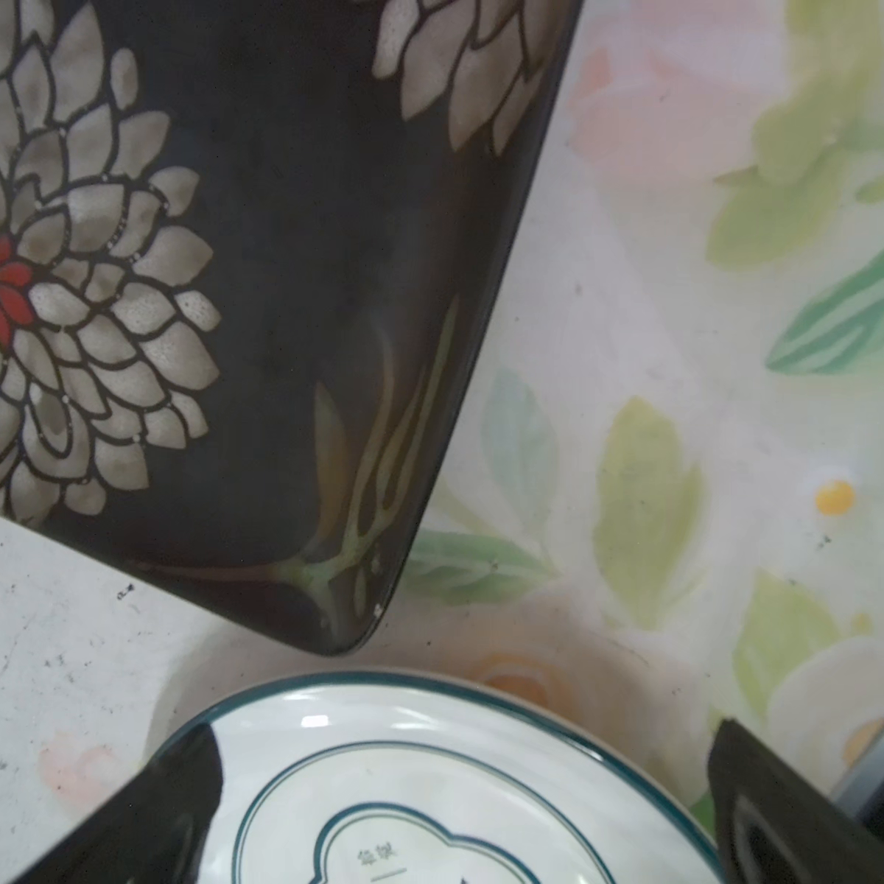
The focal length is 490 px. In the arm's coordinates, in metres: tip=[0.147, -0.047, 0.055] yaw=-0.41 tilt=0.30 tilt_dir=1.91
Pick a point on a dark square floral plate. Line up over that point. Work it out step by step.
Dark square floral plate: at (154, 306)
Going straight down, the gripper lands at: (493, 616)
Gap right in the picture ≈ -0.085 m
Gap up in the picture ≈ 0.078 m
Picture right, in the arm's axes = (cos(yaw), sin(yaw)) = (cos(-0.41), sin(-0.41)) = (0.917, -0.399)
Picture up, in the arm's axes = (-sin(yaw), cos(yaw)) = (0.399, 0.917)
Move = gap right · picture right + gap up · picture up = -0.085 · (0.917, -0.399) + 0.078 · (0.399, 0.917) = (-0.047, 0.105) m
Target = tip + move = (0.147, -0.047) + (-0.047, 0.105) = (0.100, 0.058) m
Distance to move = √((-0.047)² + 0.105²) = 0.115 m
Lined up before the move (within 0.02 m)? 0.115 ≥ 0.02, so no
